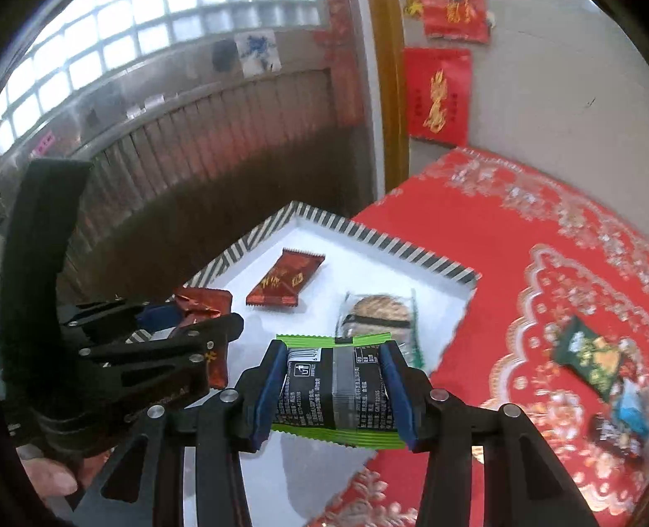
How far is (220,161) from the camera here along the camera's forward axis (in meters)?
0.373

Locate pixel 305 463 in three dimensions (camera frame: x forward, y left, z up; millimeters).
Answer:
(135, 14, -135)

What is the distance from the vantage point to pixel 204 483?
37 millimetres

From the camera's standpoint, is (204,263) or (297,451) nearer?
(297,451)

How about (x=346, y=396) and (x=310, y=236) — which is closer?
(x=346, y=396)

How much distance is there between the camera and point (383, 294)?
20.3 centimetres

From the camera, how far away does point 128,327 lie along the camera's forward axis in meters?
0.132

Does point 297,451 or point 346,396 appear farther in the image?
point 297,451

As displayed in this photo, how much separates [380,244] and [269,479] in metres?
0.224

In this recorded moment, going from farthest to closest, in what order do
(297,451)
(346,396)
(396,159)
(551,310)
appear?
(396,159) → (551,310) → (297,451) → (346,396)

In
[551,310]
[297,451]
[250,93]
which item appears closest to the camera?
[297,451]

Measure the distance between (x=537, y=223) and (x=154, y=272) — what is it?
1.991 ft

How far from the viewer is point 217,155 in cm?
36.4

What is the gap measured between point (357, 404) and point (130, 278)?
0.406 metres

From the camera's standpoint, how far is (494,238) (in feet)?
0.883

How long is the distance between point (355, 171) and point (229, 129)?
1.191ft

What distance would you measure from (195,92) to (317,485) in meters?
0.468

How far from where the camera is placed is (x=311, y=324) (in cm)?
22.0

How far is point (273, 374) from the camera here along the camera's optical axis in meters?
0.087

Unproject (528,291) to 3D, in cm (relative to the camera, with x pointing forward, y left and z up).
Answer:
(20.5, -21.4, -2.5)

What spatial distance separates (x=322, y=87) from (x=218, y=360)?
518 mm

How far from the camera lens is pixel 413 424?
61mm

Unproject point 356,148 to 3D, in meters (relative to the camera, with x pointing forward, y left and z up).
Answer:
(0.596, -0.079, 0.291)
